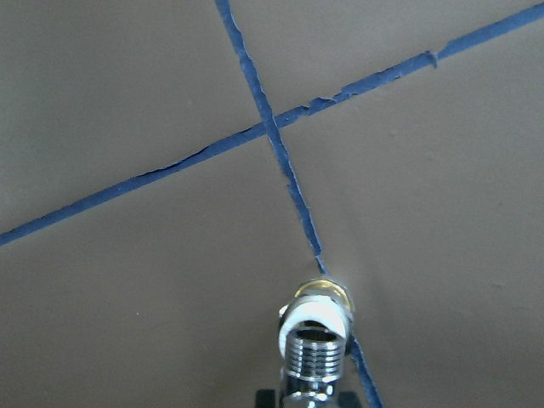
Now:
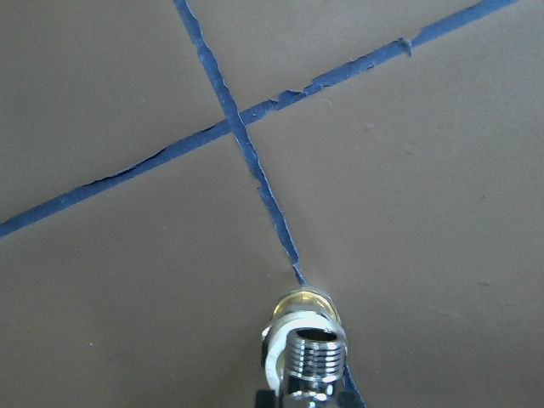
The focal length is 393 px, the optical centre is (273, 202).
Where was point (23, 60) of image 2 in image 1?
[92, 66]
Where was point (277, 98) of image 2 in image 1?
[309, 104]
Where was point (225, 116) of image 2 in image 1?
[261, 119]
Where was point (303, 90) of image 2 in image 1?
[332, 98]
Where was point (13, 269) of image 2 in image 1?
[76, 245]
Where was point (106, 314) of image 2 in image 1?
[151, 289]
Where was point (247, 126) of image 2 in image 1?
[281, 129]
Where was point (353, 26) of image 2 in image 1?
[382, 39]
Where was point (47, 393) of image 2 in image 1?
[98, 353]
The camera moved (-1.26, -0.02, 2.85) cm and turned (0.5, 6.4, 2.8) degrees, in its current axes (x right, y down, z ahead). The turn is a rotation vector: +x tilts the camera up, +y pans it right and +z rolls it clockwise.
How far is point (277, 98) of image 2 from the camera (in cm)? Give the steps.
Same point in image 1: (309, 104)
Lens distortion: small
Without the rotation = (309, 104) rotated by (-0.5, -6.4, -2.8) degrees = (260, 107)
Shift in x = 260 - 277 = -17 px
Pixels from centre = 260 - 273 = -13 px
Depth = (focal length · move right - pixels from centre · move ahead) / shift = (393 · (-1.26) - (-13) · 2.85) / (-17) = (-495.18 - (-37.05)) / (-17) = -458.13 / (-17) = 26.9 cm
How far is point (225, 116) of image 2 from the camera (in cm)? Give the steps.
Same point in image 1: (261, 119)
Lens distortion: small
Without the rotation = (261, 119) rotated by (-0.5, -6.4, -2.8) degrees = (213, 124)
Shift in x = 213 - 225 = -12 px
Pixels from centre = 213 - 273 = -60 px
Depth = (focal length · move right - pixels from centre · move ahead) / shift = (393 · (-1.26) - (-60) · 2.85) / (-12) = (-495.18 - (-171)) / (-12) = -324.18 / (-12) = 27.0 cm
